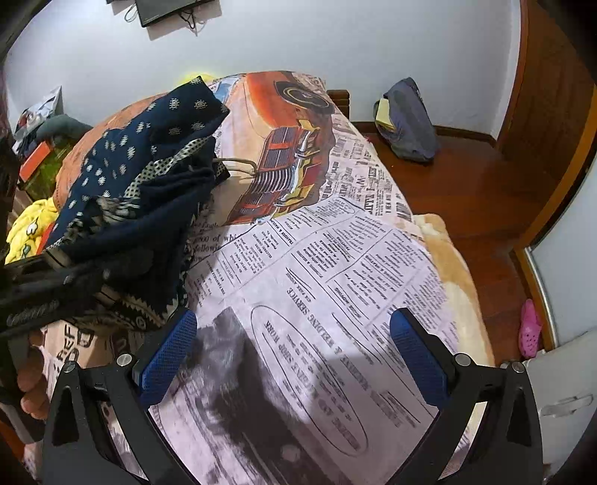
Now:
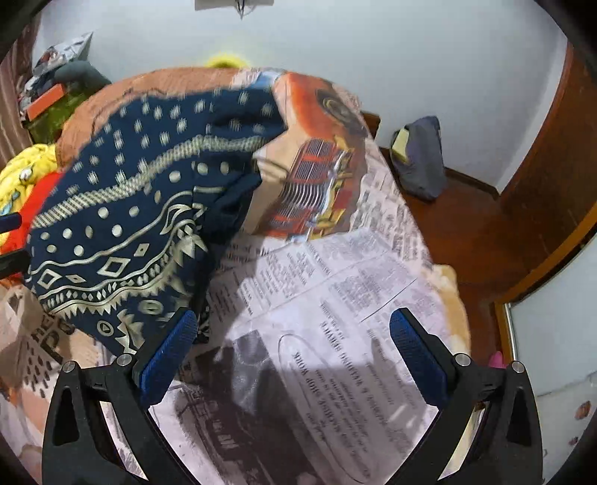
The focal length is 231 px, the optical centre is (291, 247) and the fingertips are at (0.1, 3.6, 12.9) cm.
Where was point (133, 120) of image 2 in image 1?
[102, 157]
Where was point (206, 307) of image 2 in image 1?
[183, 295]
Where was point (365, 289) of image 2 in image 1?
[330, 250]
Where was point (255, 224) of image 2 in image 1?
[226, 216]
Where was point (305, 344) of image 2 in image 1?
[274, 312]
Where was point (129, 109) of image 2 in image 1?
[96, 148]
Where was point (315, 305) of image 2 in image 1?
[281, 274]
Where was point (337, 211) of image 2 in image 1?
[306, 187]
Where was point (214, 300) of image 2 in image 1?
[193, 288]
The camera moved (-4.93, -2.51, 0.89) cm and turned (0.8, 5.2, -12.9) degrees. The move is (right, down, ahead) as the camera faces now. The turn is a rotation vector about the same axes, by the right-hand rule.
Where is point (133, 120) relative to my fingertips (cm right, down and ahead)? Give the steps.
In image 1: (102, 157)
Lens distortion: too large to triangulate
Estimated depth ≈ 15.3 cm
Right of the camera ≈ -14.7 cm
Down from the camera ≈ -11.8 cm
Offset = (right, down, depth) − fingertips = (-14.7, -11.8, 15.3) − (0.1, 3.6, 12.9) = (-14.8, -15.4, 2.4) cm
Between the fingers? no
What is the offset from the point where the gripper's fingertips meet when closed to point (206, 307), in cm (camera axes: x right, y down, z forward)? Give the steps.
In image 1: (183, 295)
Lens distortion: too large to triangulate
Estimated depth ≈ 16.0 cm
Right of the camera ≈ -6.4 cm
Down from the camera ≈ 4.5 cm
Offset = (right, down, depth) − fingertips = (-6.4, 4.5, 16.0) − (0.1, 3.6, 12.9) = (-6.5, 0.9, 3.1) cm
Between the fingers? no
